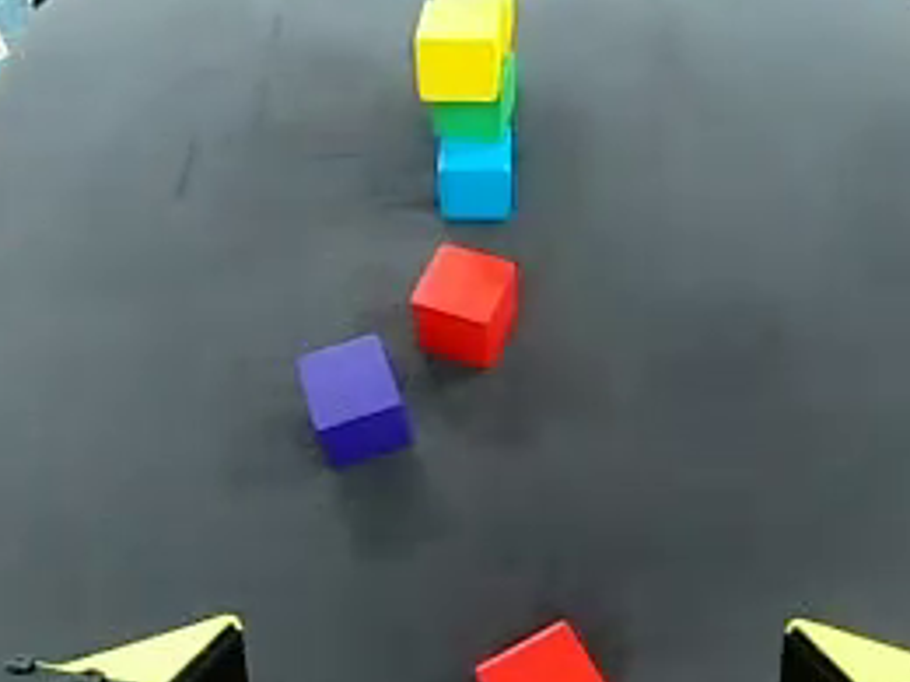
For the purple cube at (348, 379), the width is 0.03 m.
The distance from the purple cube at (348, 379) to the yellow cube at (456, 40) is 0.13 m.
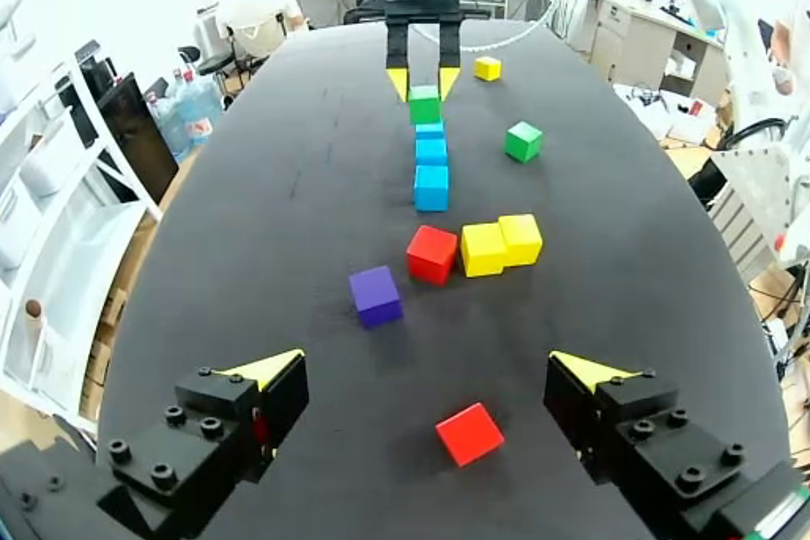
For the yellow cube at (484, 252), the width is 0.03 m.
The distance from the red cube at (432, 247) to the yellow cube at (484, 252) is 0.04 m.
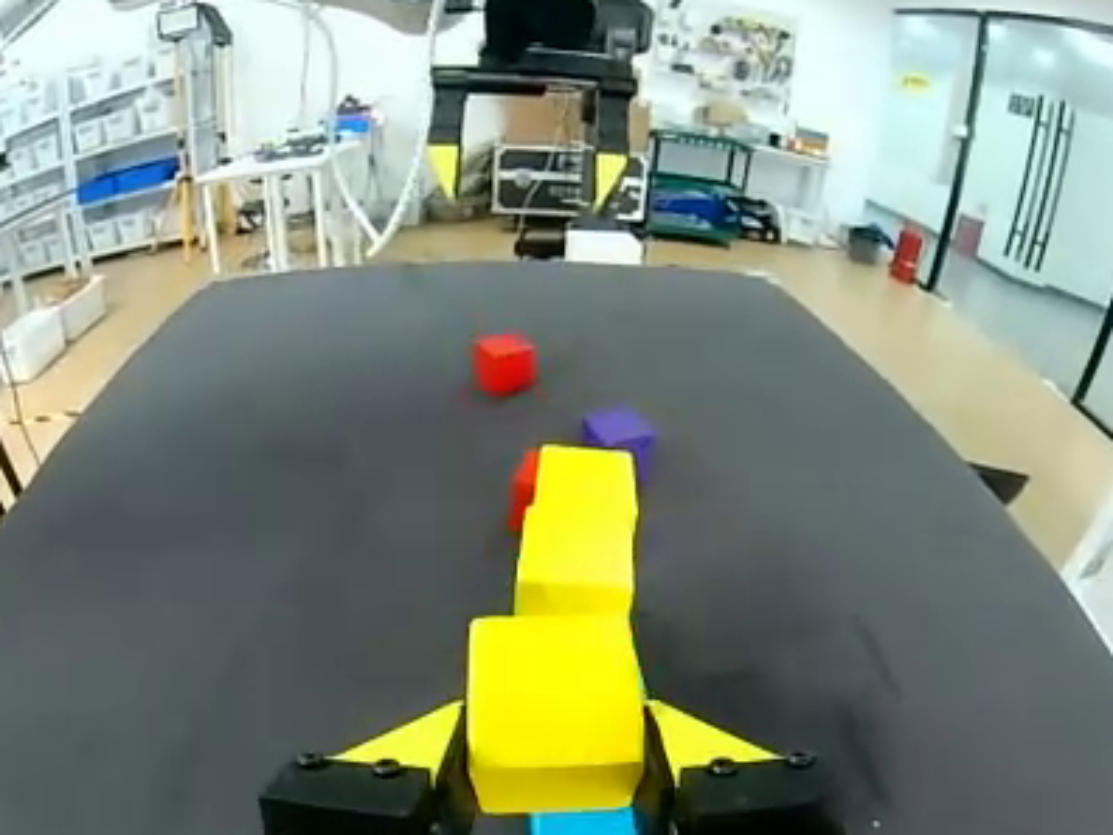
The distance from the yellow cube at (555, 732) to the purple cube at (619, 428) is 0.24 m.
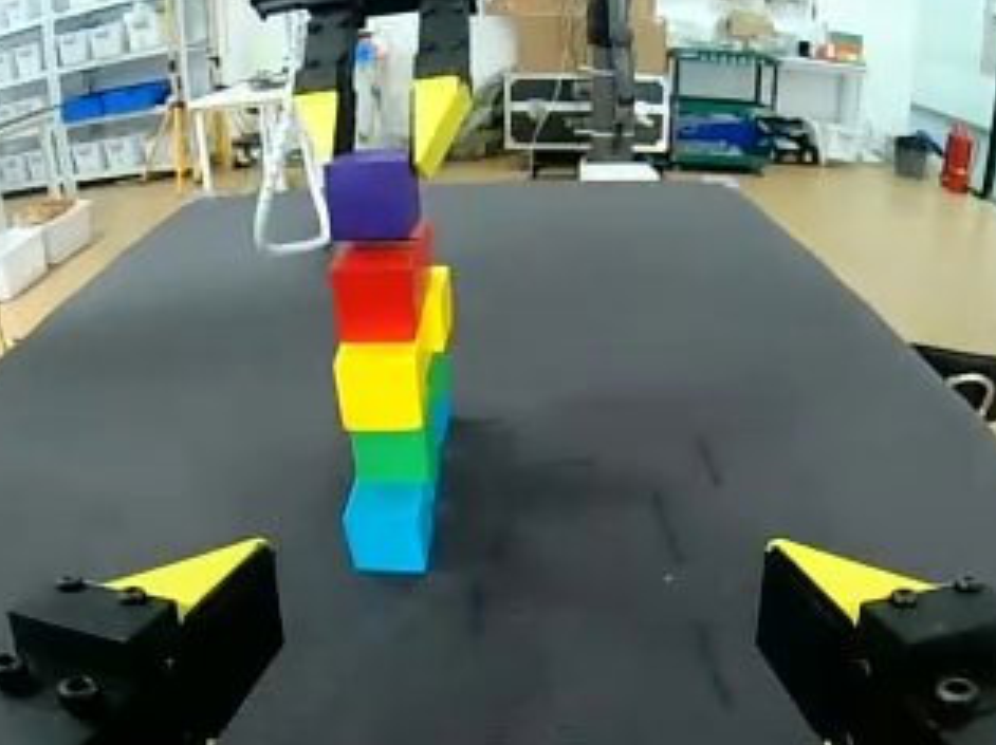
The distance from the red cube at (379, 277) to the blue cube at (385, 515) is 0.09 m.
